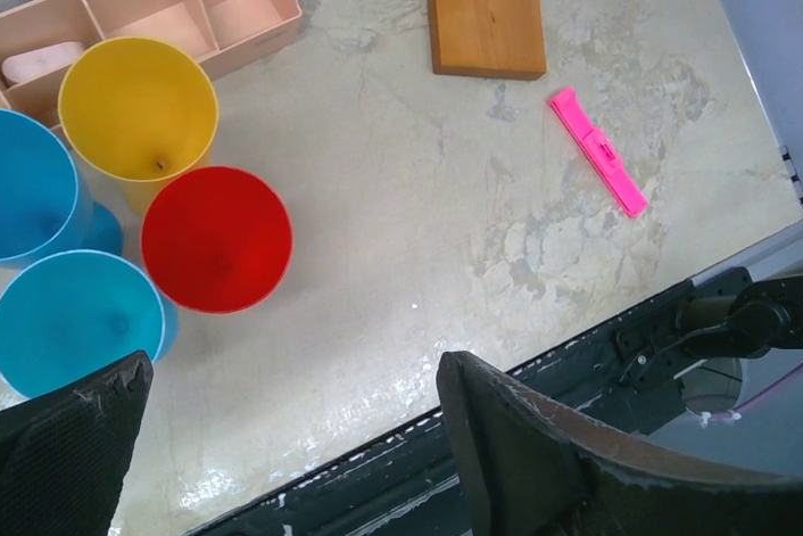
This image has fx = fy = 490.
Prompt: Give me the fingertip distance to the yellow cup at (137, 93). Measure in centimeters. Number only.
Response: 24.7

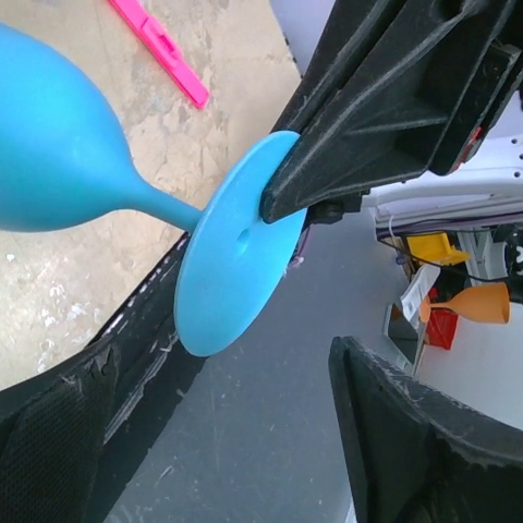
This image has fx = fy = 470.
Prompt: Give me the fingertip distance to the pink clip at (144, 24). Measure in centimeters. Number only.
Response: 42.9

